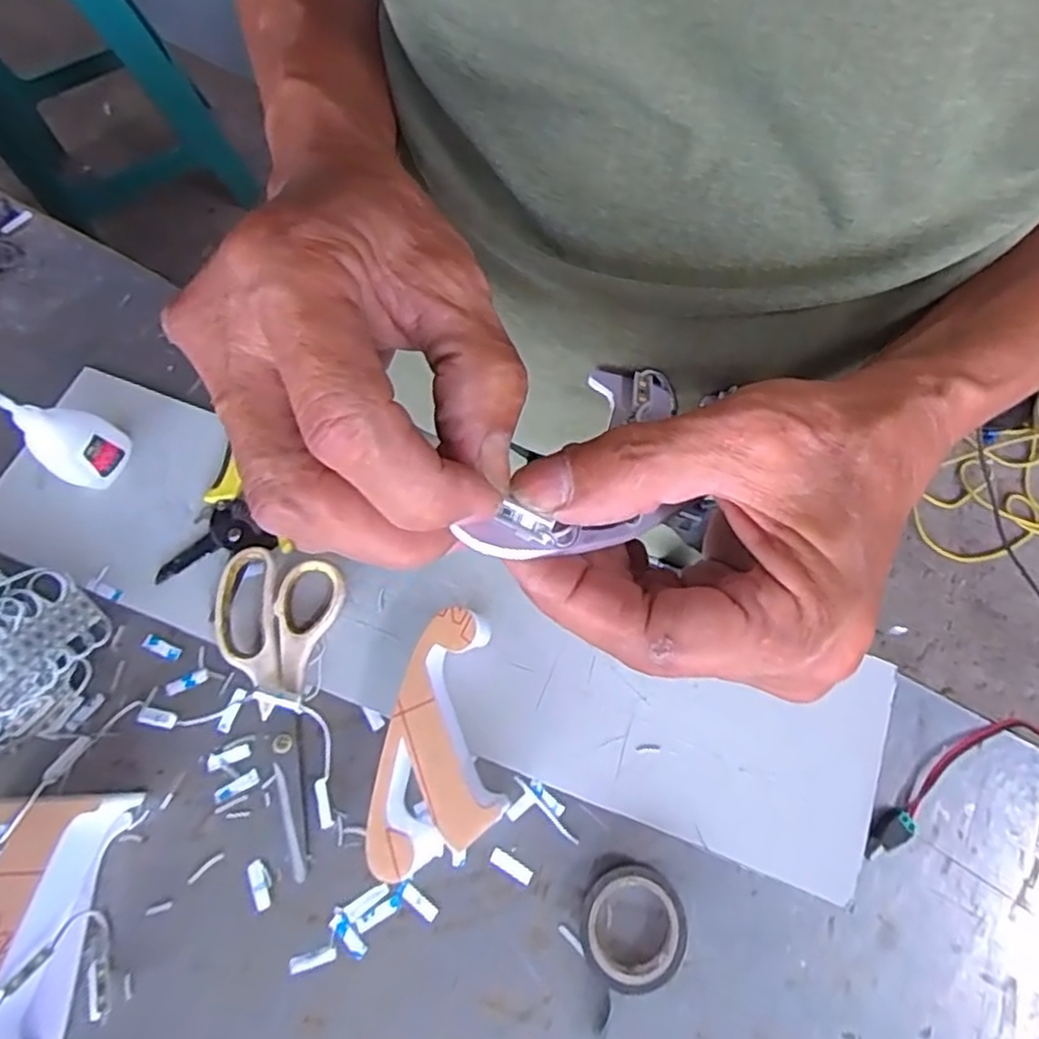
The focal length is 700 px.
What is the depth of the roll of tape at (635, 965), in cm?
37.8
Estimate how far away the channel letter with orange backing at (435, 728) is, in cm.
40.3
